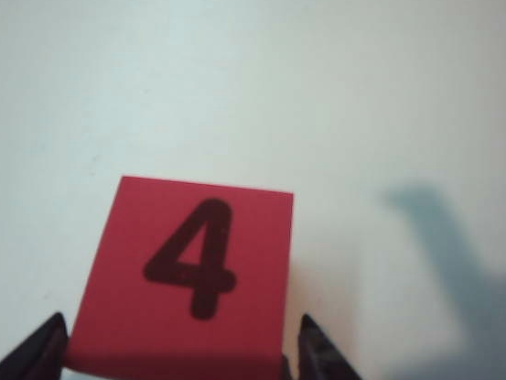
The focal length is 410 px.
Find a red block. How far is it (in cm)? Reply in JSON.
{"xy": [183, 301], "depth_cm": 9.4}
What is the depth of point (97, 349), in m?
0.091
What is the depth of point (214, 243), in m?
0.100
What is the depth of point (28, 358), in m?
0.080
